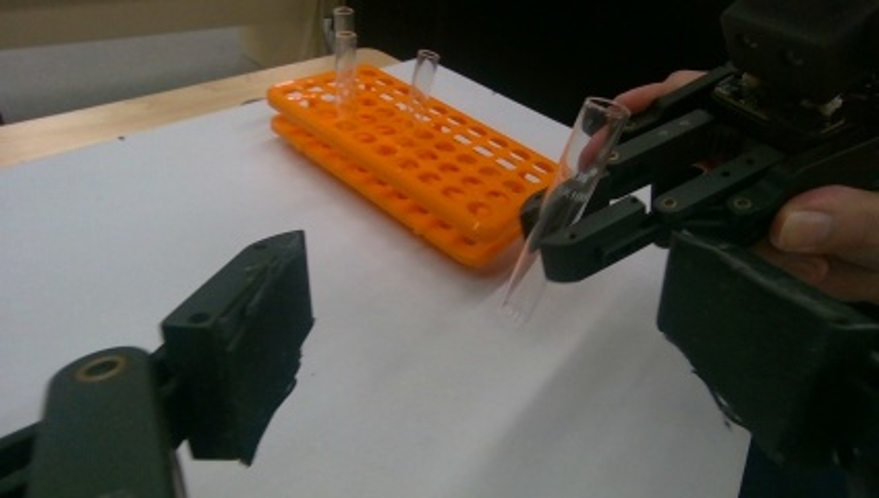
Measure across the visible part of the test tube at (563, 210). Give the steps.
True span ≈ 1.5 cm
Edges: (541, 201), (579, 218)
Span in pixels = √((579 - 541)² + (218 - 201)²) = 42 px
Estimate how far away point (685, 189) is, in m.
0.159
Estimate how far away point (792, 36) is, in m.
0.149
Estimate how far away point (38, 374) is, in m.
0.220
